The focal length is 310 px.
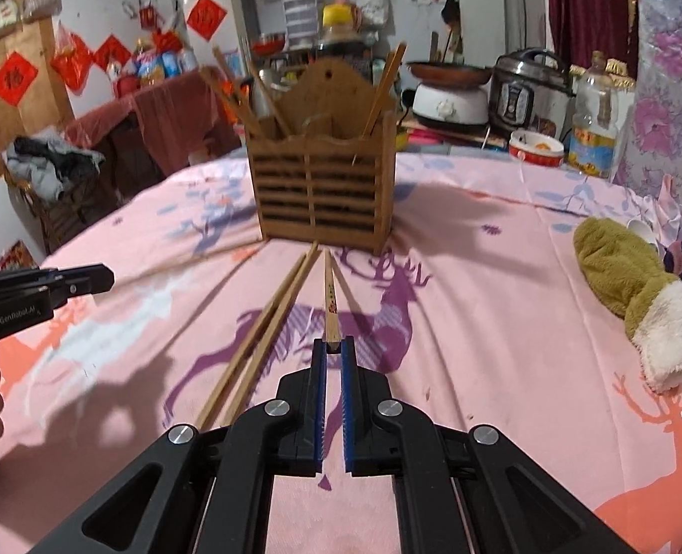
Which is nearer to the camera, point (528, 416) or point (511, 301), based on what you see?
point (528, 416)

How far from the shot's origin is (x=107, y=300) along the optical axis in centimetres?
26.9

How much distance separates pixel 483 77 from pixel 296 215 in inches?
27.45

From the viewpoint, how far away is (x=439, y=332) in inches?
8.53

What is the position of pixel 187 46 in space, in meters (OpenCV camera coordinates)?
(-1.353, -2.038, 1.904)

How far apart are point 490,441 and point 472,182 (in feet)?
1.471

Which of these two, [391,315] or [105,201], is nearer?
[391,315]

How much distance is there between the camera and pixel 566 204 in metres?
0.373

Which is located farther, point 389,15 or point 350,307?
point 389,15

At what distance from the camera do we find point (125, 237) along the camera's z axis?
38.9 centimetres

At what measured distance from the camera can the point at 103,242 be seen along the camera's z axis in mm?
385

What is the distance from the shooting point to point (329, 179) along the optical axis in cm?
28.6

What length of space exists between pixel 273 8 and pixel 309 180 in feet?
8.365

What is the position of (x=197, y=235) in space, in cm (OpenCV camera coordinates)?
(-18.5, -5.3, 36.4)

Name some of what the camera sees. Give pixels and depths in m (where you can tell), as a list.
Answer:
- printed chopstick [330,300]
- bowl [537,147]
- slatted wooden utensil holder [327,195]: 0.296 m
- bottle [597,117]

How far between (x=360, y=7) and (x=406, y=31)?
0.386 metres

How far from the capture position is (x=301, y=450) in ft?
0.210

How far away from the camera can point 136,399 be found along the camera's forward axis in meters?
0.180
